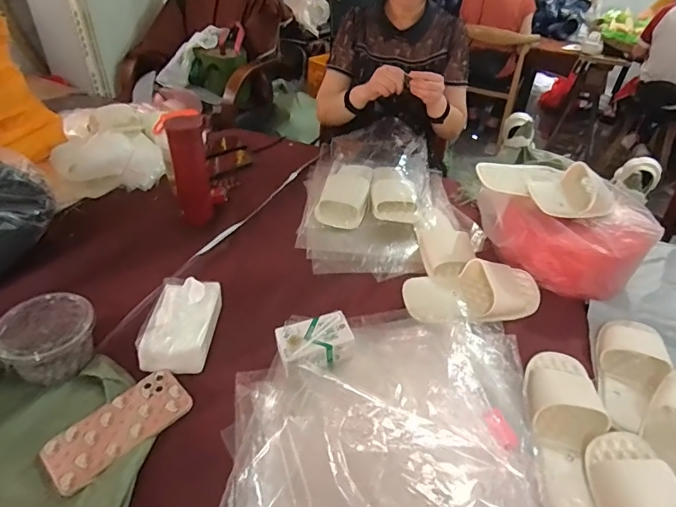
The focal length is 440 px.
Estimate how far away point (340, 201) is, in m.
0.984
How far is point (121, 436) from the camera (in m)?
0.559
